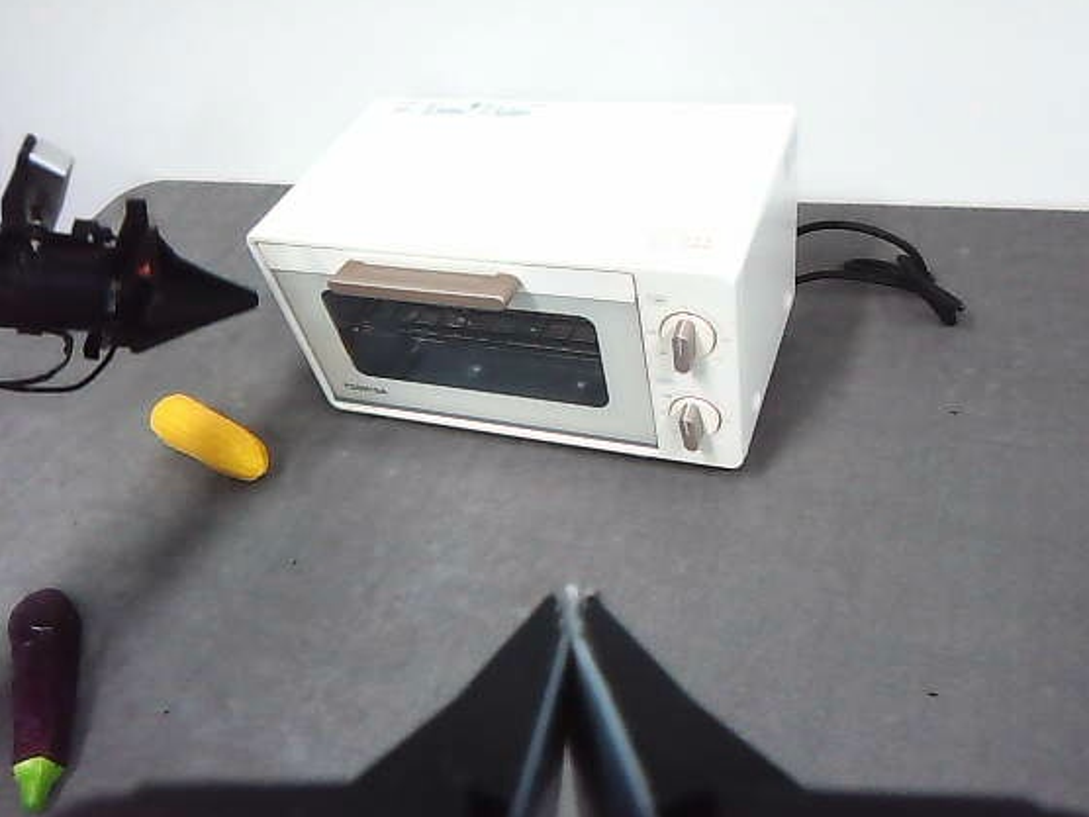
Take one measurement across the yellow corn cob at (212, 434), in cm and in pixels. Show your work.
Physical size: about 4.0 cm
Edges: (198, 458), (223, 416)
Size in the image = sqrt((223 - 198)^2 + (458 - 416)^2) = 49 px
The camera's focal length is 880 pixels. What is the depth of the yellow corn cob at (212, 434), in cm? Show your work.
Depth = focal length * physical size / size in the image = 880 * 4.0 / 49 = 71.8 cm
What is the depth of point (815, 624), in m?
0.584
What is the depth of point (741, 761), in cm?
8.5
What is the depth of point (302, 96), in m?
0.997
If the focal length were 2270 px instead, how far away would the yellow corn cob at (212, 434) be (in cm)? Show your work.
Depth = focal length * physical size / size in the image = 2270 * 4.0 / 49 = 185.3 cm
